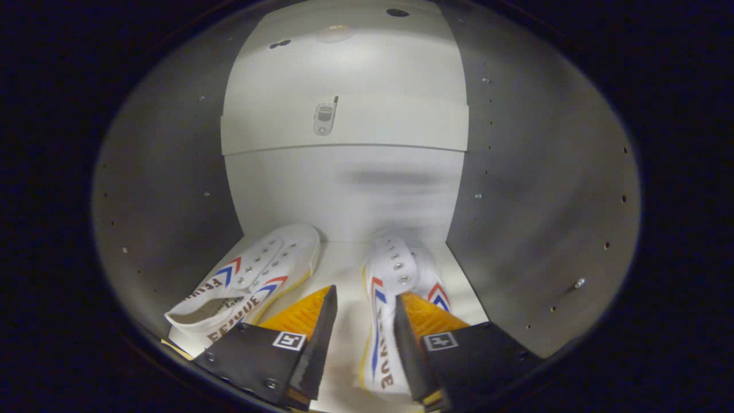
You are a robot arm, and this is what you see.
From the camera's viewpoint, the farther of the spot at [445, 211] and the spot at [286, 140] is the spot at [445, 211].
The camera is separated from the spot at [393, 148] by 215 millimeters.
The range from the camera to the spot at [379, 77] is 171 millimeters.
